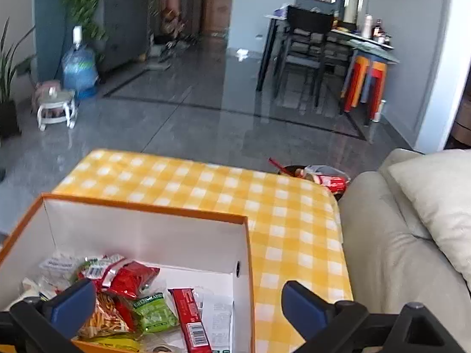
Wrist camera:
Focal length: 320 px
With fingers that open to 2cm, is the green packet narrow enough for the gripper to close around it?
No
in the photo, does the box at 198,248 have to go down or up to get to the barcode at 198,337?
down
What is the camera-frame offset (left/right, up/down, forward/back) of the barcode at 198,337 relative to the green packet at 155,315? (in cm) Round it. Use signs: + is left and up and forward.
[-5, -2, -2]
